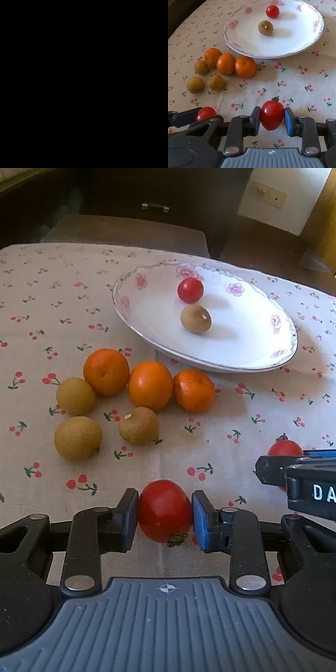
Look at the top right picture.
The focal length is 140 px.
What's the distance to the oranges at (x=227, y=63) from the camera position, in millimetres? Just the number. 205
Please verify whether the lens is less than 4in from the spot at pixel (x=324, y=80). No.
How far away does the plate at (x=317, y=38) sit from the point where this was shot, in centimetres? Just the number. 17.5
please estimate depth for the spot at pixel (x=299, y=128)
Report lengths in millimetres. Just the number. 92
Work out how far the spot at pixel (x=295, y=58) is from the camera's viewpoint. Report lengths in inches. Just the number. 8.1
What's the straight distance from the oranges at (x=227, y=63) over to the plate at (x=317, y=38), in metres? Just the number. 0.143
